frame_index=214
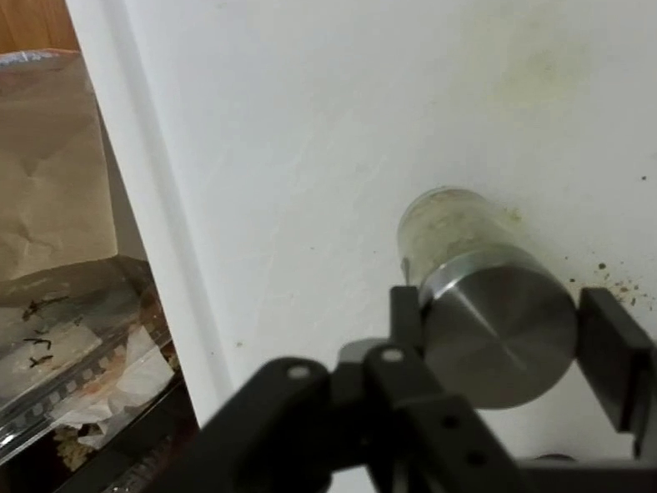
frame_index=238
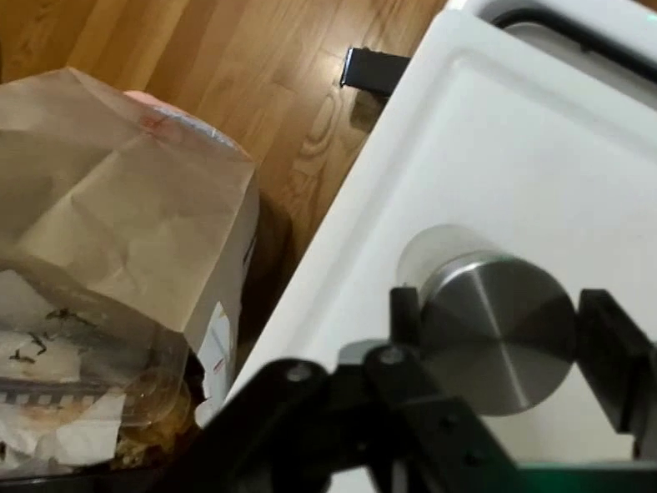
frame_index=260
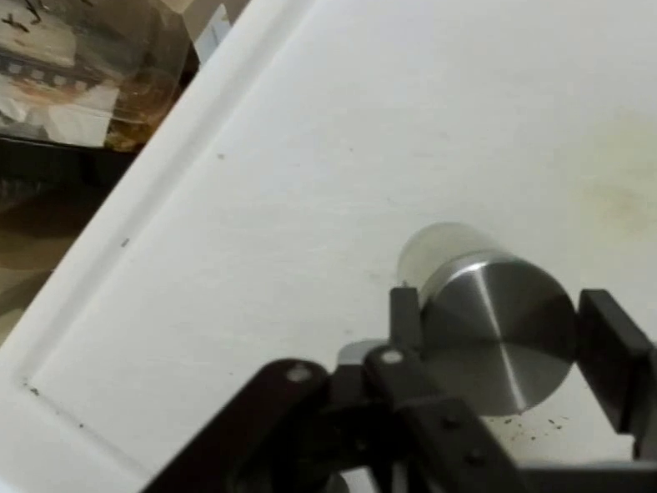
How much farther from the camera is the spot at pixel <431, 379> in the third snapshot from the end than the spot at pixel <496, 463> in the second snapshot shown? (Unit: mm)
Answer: 30 mm
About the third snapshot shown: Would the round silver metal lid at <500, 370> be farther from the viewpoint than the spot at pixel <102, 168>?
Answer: nope
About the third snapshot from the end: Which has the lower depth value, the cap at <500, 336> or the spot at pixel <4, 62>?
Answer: the cap at <500, 336>
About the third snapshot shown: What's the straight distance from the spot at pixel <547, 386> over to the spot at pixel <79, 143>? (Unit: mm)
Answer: 418 mm
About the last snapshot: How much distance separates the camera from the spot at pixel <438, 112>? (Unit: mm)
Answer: 256 mm
